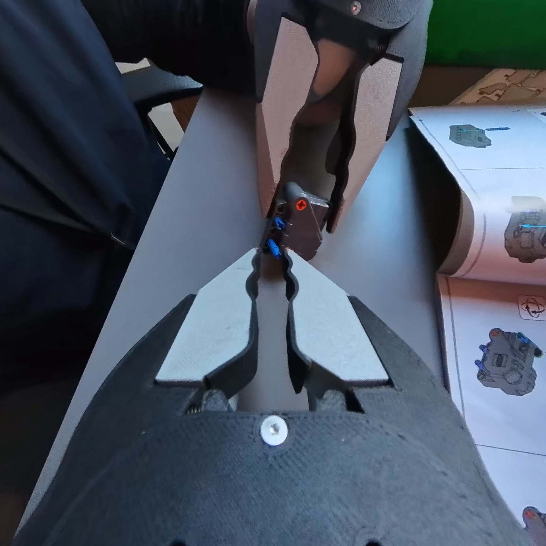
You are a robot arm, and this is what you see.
**Question:** Report the depth value at the point at column 61, row 136. Tell me briefly.
**Answer:** Looking through the camera, the point at column 61, row 136 is about 194 millimetres away.

**Question:** The point at column 275, row 227 is how far from the camera? Tell me briefly.
**Answer:** The distance between the lens and the point at column 275, row 227 is 147 millimetres.

**Question:** depth from camera for the point at column 190, row 359
Tell me briefly.
**Answer:** The camera sees the point at column 190, row 359 at a depth of 69 millimetres.

